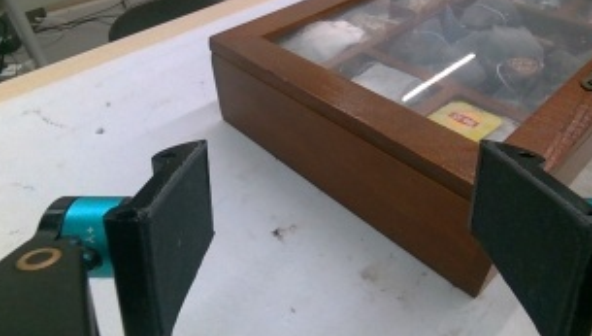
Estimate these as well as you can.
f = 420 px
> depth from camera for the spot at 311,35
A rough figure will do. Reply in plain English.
26 cm from the camera.
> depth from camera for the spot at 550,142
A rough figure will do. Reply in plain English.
17 cm from the camera.
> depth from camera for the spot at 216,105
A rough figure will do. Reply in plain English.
31 cm from the camera.
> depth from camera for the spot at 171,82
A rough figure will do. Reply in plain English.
33 cm from the camera.
